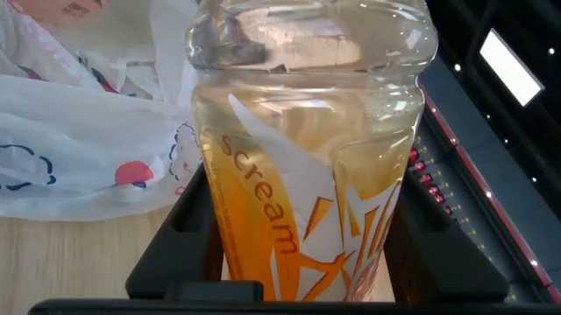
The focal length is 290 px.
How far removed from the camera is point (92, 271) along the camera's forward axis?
14.0cm

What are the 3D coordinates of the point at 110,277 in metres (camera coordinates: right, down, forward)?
(-0.087, 0.061, 0.146)

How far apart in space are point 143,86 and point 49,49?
0.072 meters

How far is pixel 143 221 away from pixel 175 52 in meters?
0.169

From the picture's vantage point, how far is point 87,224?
150 mm

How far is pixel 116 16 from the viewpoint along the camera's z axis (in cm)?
23.4

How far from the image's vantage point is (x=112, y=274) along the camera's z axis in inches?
5.77

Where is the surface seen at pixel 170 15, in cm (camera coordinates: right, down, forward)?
(-10.8, -13.9, 27.6)

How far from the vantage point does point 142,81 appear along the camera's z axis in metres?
0.236

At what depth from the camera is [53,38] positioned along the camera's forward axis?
0.570 feet

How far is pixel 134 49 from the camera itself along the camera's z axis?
0.799 feet

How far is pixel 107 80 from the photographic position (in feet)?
0.671

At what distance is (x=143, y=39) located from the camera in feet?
0.845

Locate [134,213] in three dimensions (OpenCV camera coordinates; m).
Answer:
(-0.091, 0.034, 0.176)

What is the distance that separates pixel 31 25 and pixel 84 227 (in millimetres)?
122
